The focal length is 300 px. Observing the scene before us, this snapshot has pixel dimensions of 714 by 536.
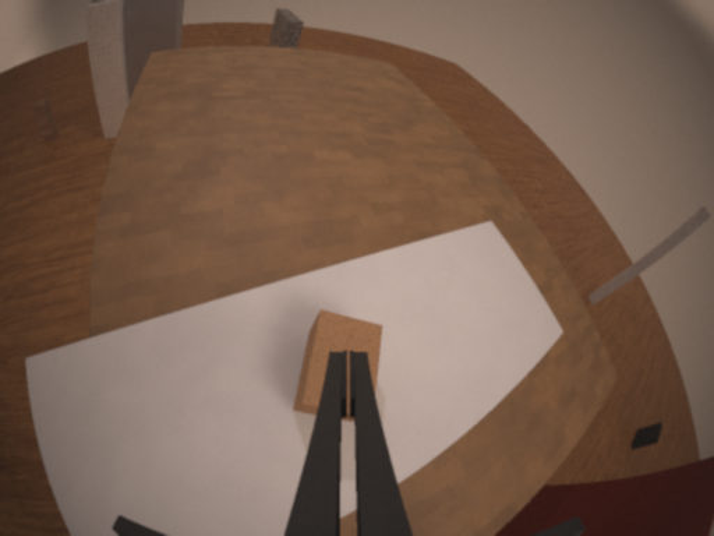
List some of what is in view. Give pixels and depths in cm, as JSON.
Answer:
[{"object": "box", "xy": [333, 339], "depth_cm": 21.7}]

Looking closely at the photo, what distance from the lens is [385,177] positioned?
43.1 cm

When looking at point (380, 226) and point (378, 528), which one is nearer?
point (378, 528)

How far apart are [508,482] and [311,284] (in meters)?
0.315

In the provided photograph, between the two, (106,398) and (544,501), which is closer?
(106,398)

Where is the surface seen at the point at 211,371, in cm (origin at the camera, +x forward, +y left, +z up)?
(22.0, 12.4, -8.9)

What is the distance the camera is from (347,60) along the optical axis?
69.8cm

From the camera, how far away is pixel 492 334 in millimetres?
338

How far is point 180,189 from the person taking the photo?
0.305 meters

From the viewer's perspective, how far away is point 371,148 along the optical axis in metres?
0.464

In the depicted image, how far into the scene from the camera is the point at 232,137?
0.379m

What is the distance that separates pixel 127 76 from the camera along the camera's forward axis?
1012 millimetres

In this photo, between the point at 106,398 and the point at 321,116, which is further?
the point at 321,116

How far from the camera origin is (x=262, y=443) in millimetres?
203

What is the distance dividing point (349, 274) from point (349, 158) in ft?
0.678

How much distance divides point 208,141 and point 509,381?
1.688 feet

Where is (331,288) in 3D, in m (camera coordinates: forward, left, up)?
(0.302, 0.027, -0.021)

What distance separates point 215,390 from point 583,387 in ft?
1.648
